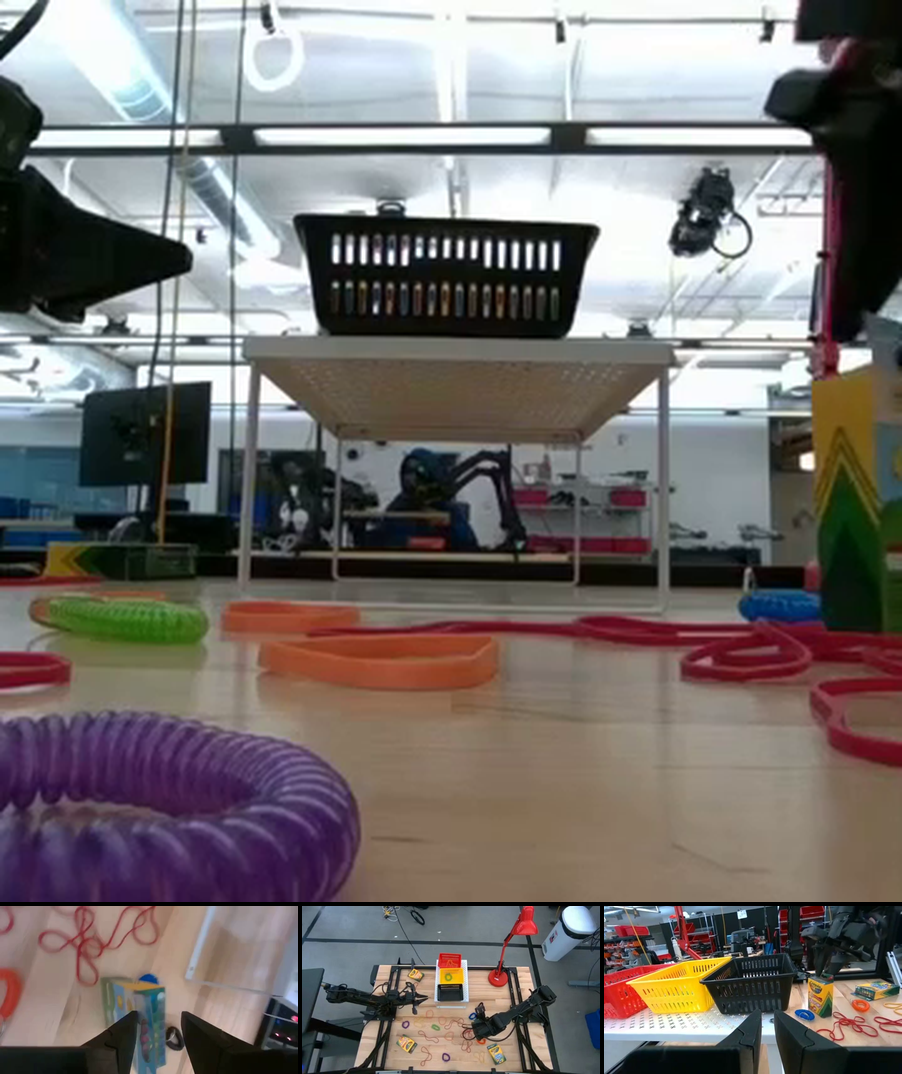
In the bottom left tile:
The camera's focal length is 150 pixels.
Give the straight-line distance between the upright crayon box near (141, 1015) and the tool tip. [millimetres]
Approx. 15 millimetres.
